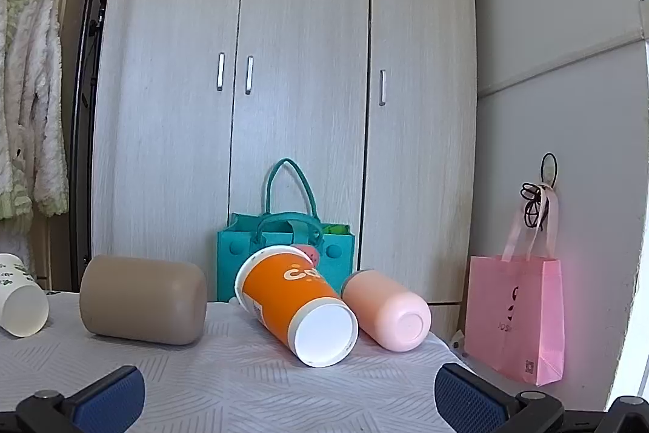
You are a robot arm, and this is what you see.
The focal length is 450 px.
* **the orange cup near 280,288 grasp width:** 7 cm.
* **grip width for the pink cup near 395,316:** 6 cm.
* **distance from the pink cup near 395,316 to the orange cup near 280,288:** 11 cm.
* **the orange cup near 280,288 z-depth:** 41 cm.
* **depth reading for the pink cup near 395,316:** 40 cm.
